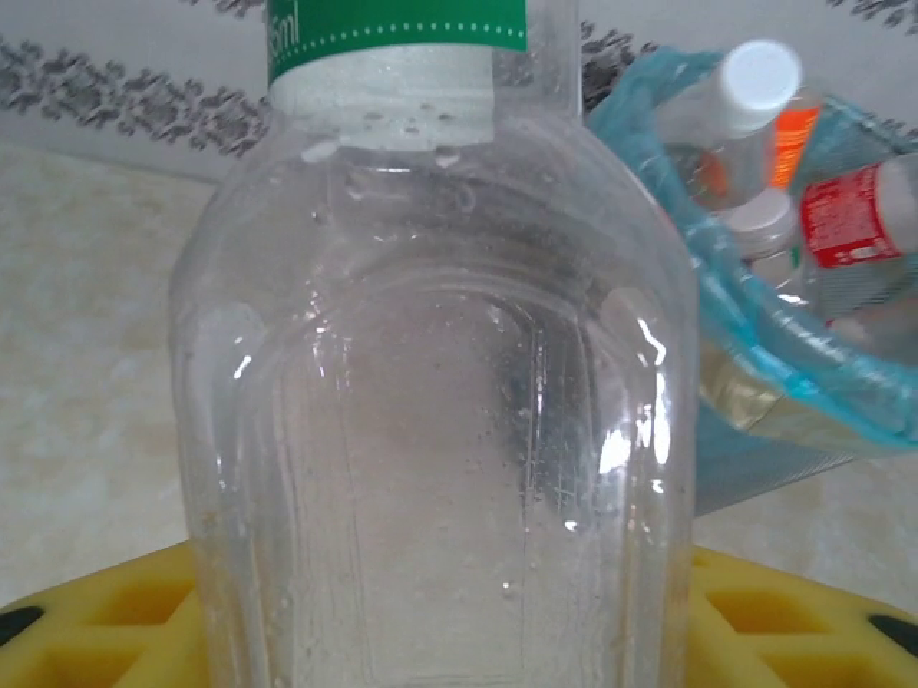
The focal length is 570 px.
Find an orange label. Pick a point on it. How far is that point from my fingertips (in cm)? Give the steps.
Where the fingertips would meet: pixel (454, 554), depth ≈ 9.4 cm
Orange label: pixel (795, 125), depth ≈ 33.9 cm
Ahead = object depth − fingertip depth = 33.9 − 9.4 = 24.5 cm
Right of the fingertips ≈ 20.9 cm
Down from the fingertips ≈ -17.0 cm
Distance = √(ahead² + right² + down²) = √(24.5² + 20.9² + (-17.0)²) = 36.4 cm
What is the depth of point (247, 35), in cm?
44.1
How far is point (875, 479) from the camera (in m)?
0.598
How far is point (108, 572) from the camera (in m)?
0.073
